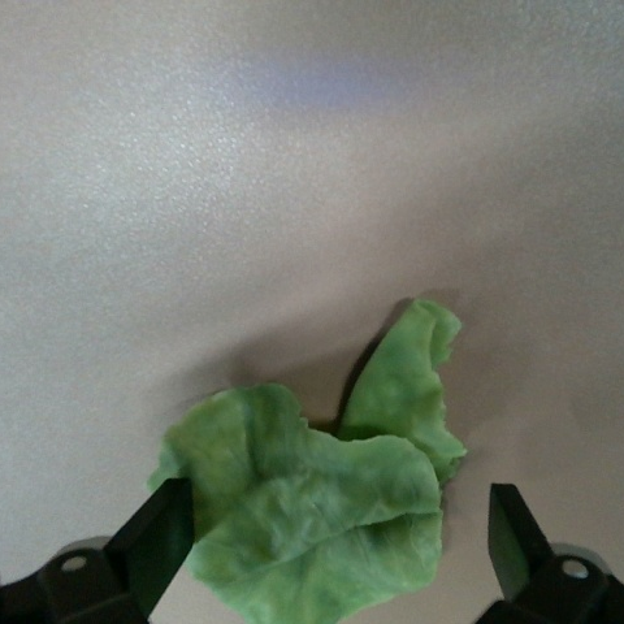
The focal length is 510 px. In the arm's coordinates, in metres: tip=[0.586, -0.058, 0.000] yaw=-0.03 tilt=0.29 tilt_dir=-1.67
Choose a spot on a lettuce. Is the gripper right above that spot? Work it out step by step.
Lettuce: at (319, 525)
Going straight down, the gripper lands at: (341, 507)
Error right in the image ≈ -0.005 m
Error up in the image ≈ 0.008 m (measured in the arm's xy plane; from this camera angle, the point appears below the landing spot)
Image right, in the arm's axes = (cos(yaw), sin(yaw)) = (cos(-0.03), sin(-0.03)) = (1.000, -0.030)
Image up, in the arm's axes = (-sin(yaw), cos(yaw)) = (0.030, 1.000)
Move = error right * image right + error up * image up = -0.005 * (1.000, -0.030) + 0.008 * (0.030, 1.000) = (-0.005, 0.008) m
Goal = tip + move = (0.586, -0.058) + (-0.005, 0.008) = (0.581, -0.050) m
Length of the move = sqrt((-0.005)^2 + 0.008^2) = 0.009 m
Lined up (within 0.02 m)? 0.009 < 0.02, so yes
